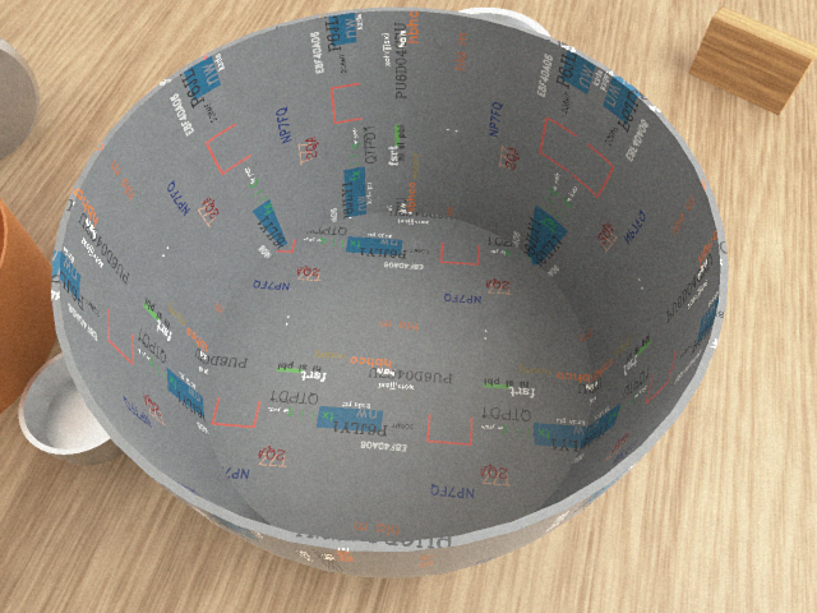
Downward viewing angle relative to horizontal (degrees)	59°
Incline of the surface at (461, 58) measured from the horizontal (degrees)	87°
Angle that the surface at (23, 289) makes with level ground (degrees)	89°
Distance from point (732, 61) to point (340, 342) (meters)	0.304 meters
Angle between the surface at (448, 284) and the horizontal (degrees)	0°
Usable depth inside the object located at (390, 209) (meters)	0.116 meters
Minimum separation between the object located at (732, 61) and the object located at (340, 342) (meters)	0.179 meters
